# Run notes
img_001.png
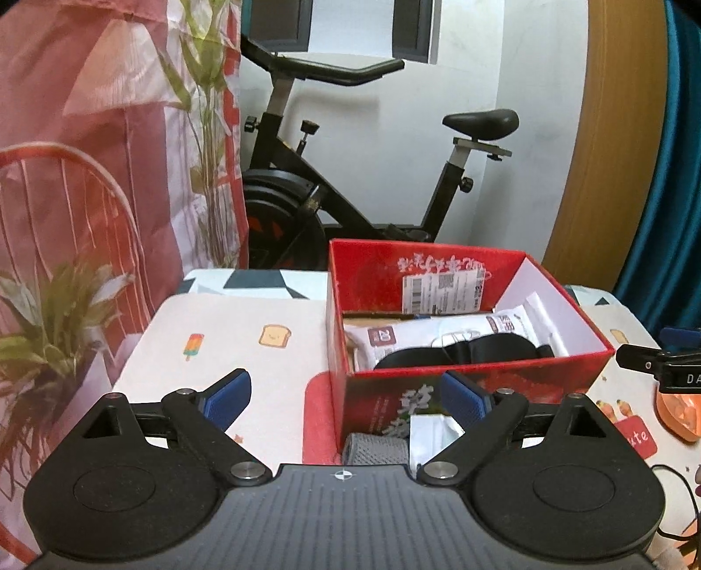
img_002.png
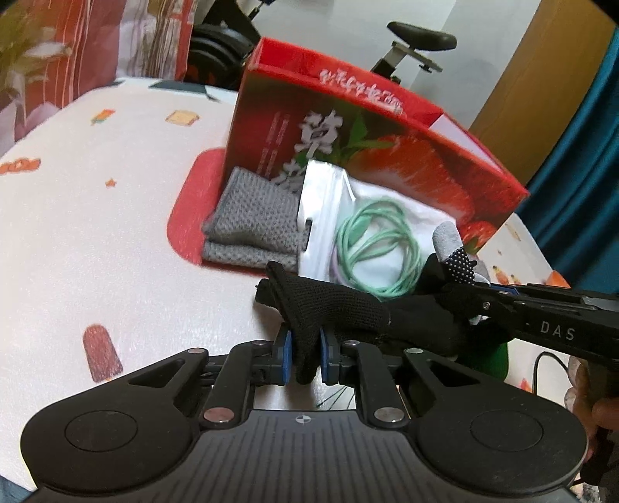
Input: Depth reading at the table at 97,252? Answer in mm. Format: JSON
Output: {"estimate_mm": 170}
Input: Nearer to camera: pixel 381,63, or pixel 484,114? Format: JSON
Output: {"estimate": "pixel 484,114"}
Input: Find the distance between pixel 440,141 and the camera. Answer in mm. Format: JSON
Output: {"estimate_mm": 197}
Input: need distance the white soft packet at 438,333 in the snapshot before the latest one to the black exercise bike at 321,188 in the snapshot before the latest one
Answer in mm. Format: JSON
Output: {"estimate_mm": 713}
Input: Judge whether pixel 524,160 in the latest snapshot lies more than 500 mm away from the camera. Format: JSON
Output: {"estimate": true}
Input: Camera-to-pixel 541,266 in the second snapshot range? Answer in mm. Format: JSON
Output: {"estimate_mm": 464}
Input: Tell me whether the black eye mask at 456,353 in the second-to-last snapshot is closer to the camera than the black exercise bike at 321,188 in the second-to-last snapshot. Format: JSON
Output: {"estimate": true}
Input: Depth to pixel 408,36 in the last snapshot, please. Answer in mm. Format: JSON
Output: {"estimate_mm": 686}
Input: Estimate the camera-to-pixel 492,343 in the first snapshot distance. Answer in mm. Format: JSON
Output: {"estimate_mm": 368}
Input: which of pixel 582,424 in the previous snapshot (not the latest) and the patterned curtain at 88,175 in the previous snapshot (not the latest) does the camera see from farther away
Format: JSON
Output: {"estimate": "patterned curtain at 88,175 in the previous snapshot (not the latest)"}
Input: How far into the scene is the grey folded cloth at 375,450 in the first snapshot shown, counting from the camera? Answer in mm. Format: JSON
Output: {"estimate_mm": 264}
